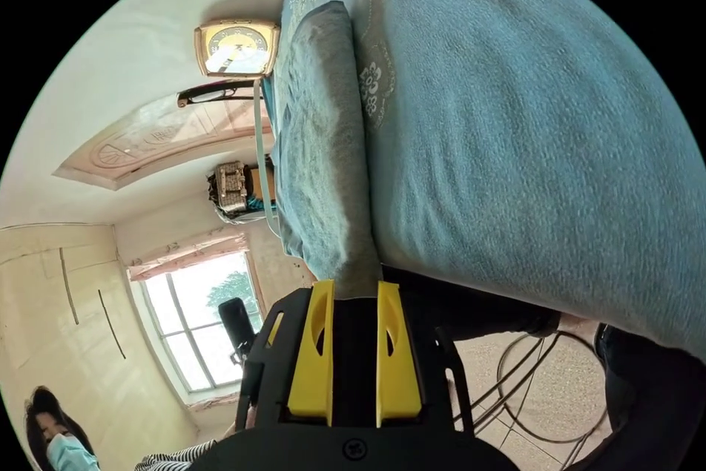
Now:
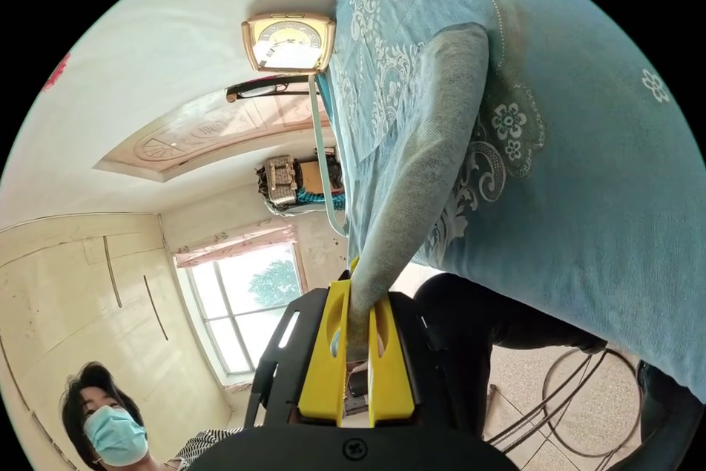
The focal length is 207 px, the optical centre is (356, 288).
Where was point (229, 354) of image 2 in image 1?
[189, 372]
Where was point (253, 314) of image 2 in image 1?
[209, 328]
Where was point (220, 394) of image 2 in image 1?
[184, 413]
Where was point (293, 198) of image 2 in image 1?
[243, 205]
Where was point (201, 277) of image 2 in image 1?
[155, 290]
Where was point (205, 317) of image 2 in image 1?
[161, 333]
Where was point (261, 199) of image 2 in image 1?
[212, 207]
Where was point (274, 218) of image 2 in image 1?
[225, 226]
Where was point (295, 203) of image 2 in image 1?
[245, 210]
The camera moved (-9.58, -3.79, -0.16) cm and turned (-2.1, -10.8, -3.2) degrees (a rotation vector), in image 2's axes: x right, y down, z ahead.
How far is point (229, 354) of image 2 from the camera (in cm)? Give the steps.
Match in image 1: (189, 372)
Lens distortion: too large to triangulate
Depth by eye ~ 374.0 cm
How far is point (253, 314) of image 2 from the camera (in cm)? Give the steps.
Match in image 1: (209, 328)
Lens distortion: too large to triangulate
Depth by eye ~ 356.3 cm
